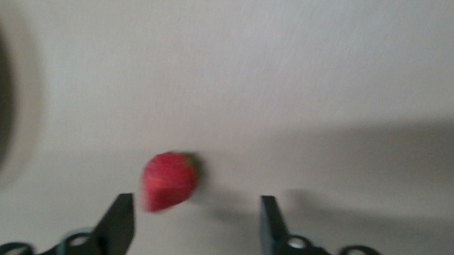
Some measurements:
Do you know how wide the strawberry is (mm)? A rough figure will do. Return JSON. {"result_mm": 34}
